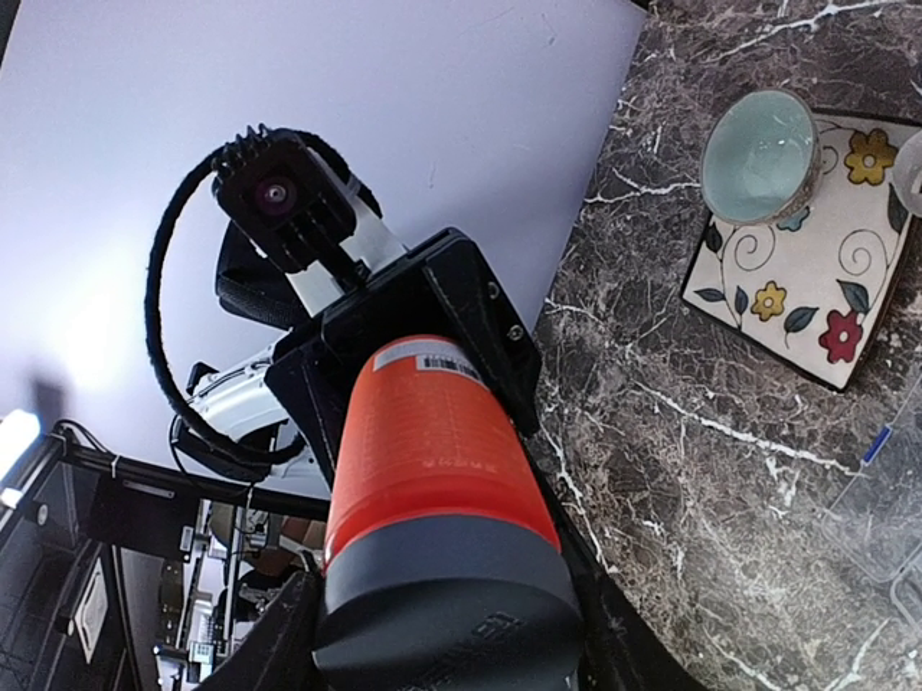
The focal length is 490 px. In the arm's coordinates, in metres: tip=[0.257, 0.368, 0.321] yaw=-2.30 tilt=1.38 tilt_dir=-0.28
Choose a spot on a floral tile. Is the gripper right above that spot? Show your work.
Floral tile: at (801, 284)
Going straight down, the gripper lands at: (906, 551)
Offset right in the image ≈ 0.004 m
Offset up in the image ≈ 0.215 m
Image right, in the arm's axes = (cos(yaw), sin(yaw)) = (cos(-2.30), sin(-2.30)) = (-0.666, -0.746)
Image up, in the arm's axes = (-sin(yaw), cos(yaw)) = (0.746, -0.666)
Move = offset right × image right + offset up × image up = 0.004 × (-0.666, -0.746) + 0.215 × (0.746, -0.666) = (0.158, -0.146) m
Target = tip + move = (0.257, 0.368) + (0.158, -0.146) = (0.415, 0.222) m
Length of the move = √(0.158² + (-0.146)²) = 0.215 m
Lined up (within 0.02 m)? 0.215 ≥ 0.02, so no
